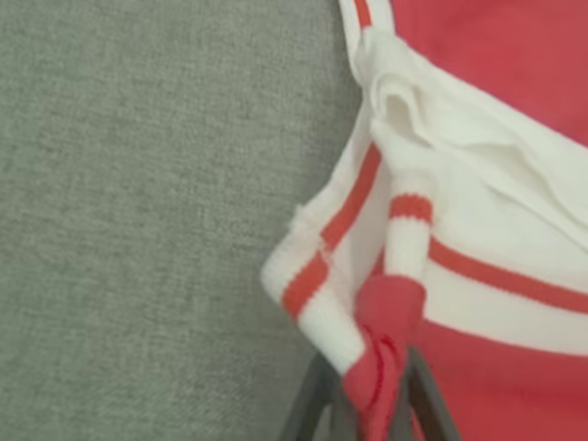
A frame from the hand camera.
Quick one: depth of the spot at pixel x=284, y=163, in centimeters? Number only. 15.3
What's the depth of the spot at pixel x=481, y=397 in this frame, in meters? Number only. 0.128
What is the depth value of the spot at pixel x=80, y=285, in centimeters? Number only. 12.3
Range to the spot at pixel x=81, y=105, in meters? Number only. 0.148
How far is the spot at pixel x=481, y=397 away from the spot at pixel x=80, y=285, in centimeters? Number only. 8.1
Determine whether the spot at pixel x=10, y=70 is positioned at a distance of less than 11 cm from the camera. Nope
